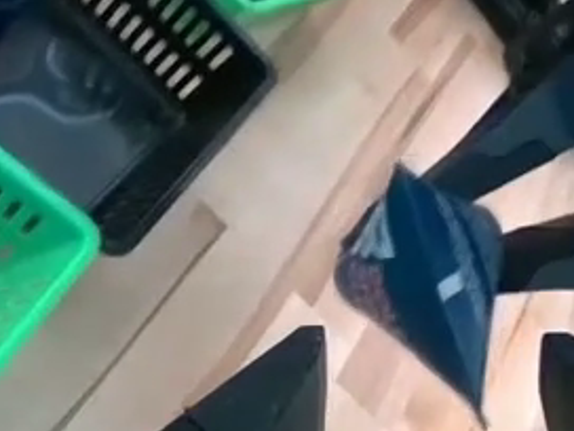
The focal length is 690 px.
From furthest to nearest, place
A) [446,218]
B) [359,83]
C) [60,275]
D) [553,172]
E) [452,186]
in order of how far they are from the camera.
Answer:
[553,172] → [359,83] → [60,275] → [452,186] → [446,218]

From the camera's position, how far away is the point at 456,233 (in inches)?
5.17

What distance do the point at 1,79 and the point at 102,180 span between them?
0.174 feet

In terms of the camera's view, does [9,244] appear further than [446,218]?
Yes

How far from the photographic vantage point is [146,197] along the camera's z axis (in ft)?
0.841

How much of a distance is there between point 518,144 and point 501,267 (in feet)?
0.092

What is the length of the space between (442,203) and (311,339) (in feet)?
0.151

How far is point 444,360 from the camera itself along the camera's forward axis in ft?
0.416

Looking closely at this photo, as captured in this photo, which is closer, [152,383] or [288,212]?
[152,383]

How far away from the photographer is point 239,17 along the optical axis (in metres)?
0.294

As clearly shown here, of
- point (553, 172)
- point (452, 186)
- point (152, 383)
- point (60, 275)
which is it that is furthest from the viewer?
point (553, 172)

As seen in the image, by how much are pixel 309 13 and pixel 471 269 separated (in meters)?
0.292

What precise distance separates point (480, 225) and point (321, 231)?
21.5 cm

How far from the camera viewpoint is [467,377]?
124 millimetres

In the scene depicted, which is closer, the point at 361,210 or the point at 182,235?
the point at 182,235

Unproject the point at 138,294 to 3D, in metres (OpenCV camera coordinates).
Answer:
(-0.059, 0.032, 0.287)

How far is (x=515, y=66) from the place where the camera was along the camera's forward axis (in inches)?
7.01

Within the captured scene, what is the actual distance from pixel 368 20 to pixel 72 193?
22.1cm

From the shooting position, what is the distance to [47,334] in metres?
0.263

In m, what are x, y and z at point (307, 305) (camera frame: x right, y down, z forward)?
(0.011, 0.043, 0.331)

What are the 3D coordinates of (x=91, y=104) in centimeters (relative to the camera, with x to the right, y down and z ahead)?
(-8.0, -4.6, 29.9)

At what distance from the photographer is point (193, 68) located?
30.5cm

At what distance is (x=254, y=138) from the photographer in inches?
13.54
